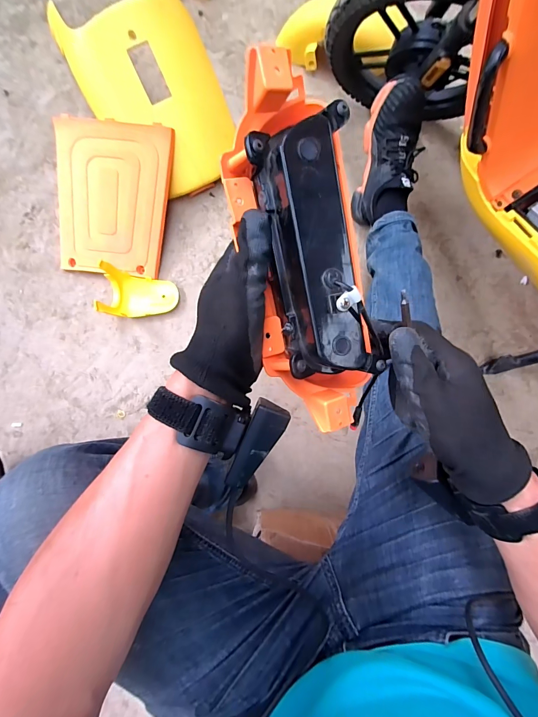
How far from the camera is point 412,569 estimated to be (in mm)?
342

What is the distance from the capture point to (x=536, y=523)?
236 millimetres

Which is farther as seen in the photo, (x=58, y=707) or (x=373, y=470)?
(x=373, y=470)

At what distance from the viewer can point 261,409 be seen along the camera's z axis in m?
0.25

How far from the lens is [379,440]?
0.47 metres

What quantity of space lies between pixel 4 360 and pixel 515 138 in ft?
3.49

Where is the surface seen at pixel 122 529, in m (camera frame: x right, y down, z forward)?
(-0.090, 0.105, 0.201)

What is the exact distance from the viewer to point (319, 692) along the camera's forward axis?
0.27 m

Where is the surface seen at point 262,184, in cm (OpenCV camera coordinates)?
(-0.5, -12.7, 23.9)

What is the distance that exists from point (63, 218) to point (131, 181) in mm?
187

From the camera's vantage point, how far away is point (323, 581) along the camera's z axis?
1.157 feet

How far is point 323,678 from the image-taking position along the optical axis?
0.28m

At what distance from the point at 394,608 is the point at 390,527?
78 millimetres

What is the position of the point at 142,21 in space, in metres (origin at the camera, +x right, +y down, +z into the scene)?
(-0.257, -0.685, 0.667)

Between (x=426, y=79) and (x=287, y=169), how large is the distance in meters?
0.59

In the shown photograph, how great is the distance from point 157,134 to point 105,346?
1.587 ft

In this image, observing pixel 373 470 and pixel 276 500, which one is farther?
pixel 276 500

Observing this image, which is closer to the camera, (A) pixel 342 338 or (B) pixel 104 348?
(A) pixel 342 338

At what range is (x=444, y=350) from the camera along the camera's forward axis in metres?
0.25

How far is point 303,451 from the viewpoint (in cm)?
70.2

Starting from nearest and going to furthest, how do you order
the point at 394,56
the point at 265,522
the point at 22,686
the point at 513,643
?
the point at 22,686 → the point at 513,643 → the point at 265,522 → the point at 394,56

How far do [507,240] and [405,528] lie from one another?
50.5cm

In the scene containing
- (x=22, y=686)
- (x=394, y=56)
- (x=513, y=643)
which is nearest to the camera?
(x=22, y=686)
